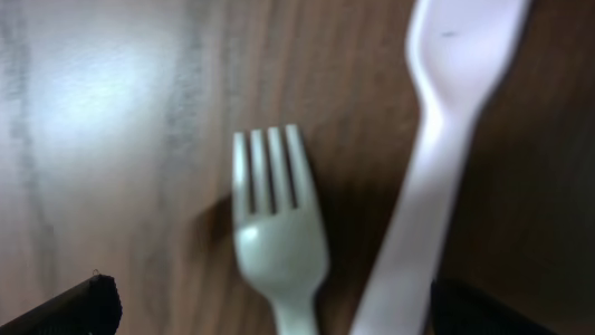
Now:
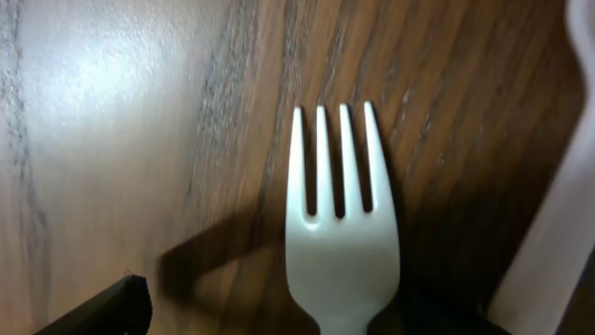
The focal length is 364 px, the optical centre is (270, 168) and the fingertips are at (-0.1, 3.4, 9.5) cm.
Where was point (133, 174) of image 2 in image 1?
[117, 191]
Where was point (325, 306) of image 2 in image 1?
[274, 284]
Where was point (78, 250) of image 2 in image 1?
[78, 255]
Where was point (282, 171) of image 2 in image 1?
[232, 180]
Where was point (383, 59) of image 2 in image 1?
[299, 92]
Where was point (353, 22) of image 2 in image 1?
[274, 67]
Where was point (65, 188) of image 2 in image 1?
[65, 205]
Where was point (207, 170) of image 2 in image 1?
[174, 183]
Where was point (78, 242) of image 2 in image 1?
[77, 248]
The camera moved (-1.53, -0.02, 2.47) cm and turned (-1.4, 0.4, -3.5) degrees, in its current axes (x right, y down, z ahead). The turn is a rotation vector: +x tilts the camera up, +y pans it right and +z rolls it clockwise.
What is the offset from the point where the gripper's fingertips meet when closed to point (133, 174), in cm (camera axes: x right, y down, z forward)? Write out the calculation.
Match in image 1: (117, 191)
Lens distortion: small
Without the rotation = (117, 191) rotated by (1.4, -0.4, 3.5) degrees = (113, 173)
Disparity in x = 113 - 133 = -20 px
Pixels from centre = 113 - 270 = -157 px
Depth = (focal length × move right - pixels from centre × move ahead) / disparity = (364 × (-1.53) - (-157) × 2.47) / (-20) = (-556.92 - (-387.79)) / (-20) = -169.13 / (-20) = 8.5 cm
Right of the camera = (x - centre x) × depth / focal length = (133 - 270) × 8.5 / 364 = -3.2 cm
Down from the camera = (y - centre y) × depth / focal length = (174 - 168) × 8.5 / 364 = 0.1 cm
From the fingertips = (right, down, depth) - fingertips = (-3.2, 0.1, 8.5) - (-0.1, 3.4, 9.5) = (-3.1, -3.3, -1.0) cm
If I closed now, would that point be between the fingertips? no
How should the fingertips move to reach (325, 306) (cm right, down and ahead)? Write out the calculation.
Match in image 1: (274, 284)
Lens distortion: small
Without the rotation = (274, 284) rotated by (1.4, -0.4, 3.5) degrees = (265, 274)
Disparity in x = 265 - 325 = -60 px
Pixels from centre = 265 - 270 = -5 px
Depth = (focal length × move right - pixels from centre × move ahead) / disparity = (364 × (-1.53) - (-5) × 2.47) / (-60) = (-556.92 - (-12.35)) / (-60) = -544.57 / (-60) = 9.1 cm
Right of the camera = (x - centre x) × depth / focal length = (325 - 270) × 9.1 / 364 = 1.4 cm
Down from the camera = (y - centre y) × depth / focal length = (306 - 168) × 9.1 / 364 = 3.4 cm
From the fingertips = (right, down, depth) - fingertips = (1.4, 3.4, 9.1) - (-0.1, 3.4, 9.5) = (1.5, 0.0, -0.4) cm
If I closed now, would that point be between the fingertips? yes
